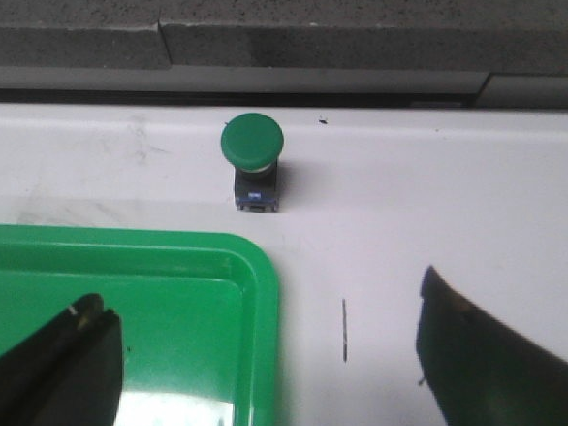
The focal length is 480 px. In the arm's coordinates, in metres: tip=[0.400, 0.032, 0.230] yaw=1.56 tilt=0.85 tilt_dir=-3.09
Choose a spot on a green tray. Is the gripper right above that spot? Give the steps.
Green tray: at (193, 297)
Where the gripper would land: (292, 401)
Gap right in the image ≈ -0.064 m
Gap up in the image ≈ 0.064 m
Image right, in the arm's axes = (cos(yaw), sin(yaw)) = (cos(1.56), sin(1.56)) = (0.011, 1.000)
Image up, in the arm's axes = (-sin(yaw), cos(yaw)) = (-1.000, 0.011)
Move = gap right × image right + gap up × image up = -0.064 × (0.011, 1.000) + 0.064 × (-1.000, 0.011) = (-0.065, -0.063) m
Target = tip + move = (0.400, 0.032) + (-0.065, -0.063) = (0.335, -0.031) m
Distance to move = √((-0.065)² + (-0.063)²) = 0.091 m
Lined up (within 0.02 m)? 0.091 ≥ 0.02, so no
